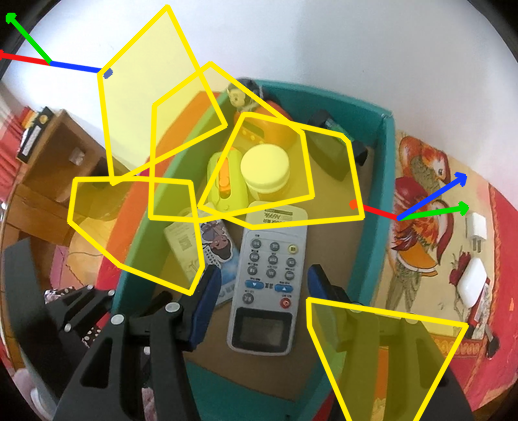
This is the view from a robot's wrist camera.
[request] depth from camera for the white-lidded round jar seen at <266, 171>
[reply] 6.4 inches, roughly.
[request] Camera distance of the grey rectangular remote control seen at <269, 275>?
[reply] The grey rectangular remote control seen at <269, 275> sits about 6.1 inches away.
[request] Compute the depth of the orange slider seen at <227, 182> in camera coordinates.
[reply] Close to 7.7 inches.
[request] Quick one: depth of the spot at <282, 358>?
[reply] Maybe 5.7 inches.
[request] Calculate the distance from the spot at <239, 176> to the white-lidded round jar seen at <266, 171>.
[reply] 1.6 inches or so.
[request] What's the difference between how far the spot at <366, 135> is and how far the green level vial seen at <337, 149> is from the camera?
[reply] About 1.0 inches.
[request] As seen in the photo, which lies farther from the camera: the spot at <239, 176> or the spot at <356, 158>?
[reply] Looks like the spot at <239, 176>.
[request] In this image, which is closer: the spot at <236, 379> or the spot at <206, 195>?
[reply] Pretty sure it's the spot at <236, 379>.
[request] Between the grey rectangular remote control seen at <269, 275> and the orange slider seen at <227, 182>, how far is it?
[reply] Around 3.9 inches.
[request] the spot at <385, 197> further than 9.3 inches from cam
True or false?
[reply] false
